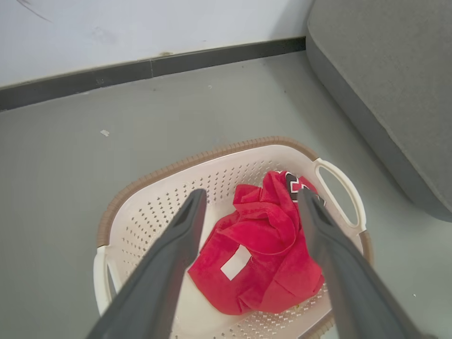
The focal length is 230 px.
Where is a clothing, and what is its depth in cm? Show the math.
Location: (279, 279)
Edge pixels: (247, 185), (259, 310)
Apparent size = sqrt((259 - 247)^2 + (310 - 185)^2) = 126 px
Physical size: about 16.8 cm
Depth = focal length * physical size / apparent size = 230 * 16.8 / 126 = 30.7 cm
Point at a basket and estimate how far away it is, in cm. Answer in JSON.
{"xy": [225, 167], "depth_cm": 31.6}
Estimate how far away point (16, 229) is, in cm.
32.0
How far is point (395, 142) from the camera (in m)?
0.441
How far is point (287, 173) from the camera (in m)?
0.308
